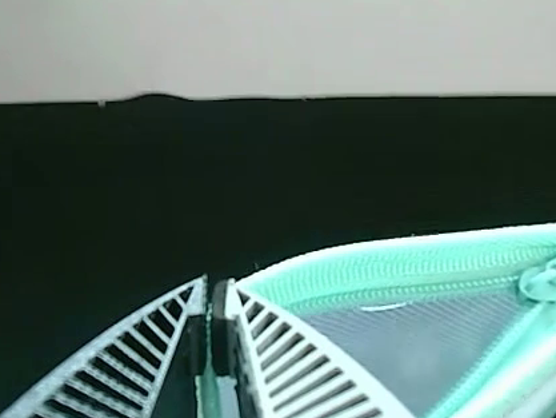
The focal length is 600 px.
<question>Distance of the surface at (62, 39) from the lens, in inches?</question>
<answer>20.8 in</answer>
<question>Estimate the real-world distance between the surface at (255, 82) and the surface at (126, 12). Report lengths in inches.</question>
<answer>5.1 in</answer>
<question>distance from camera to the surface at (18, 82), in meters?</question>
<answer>0.534 m</answer>
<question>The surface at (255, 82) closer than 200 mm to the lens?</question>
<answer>no</answer>
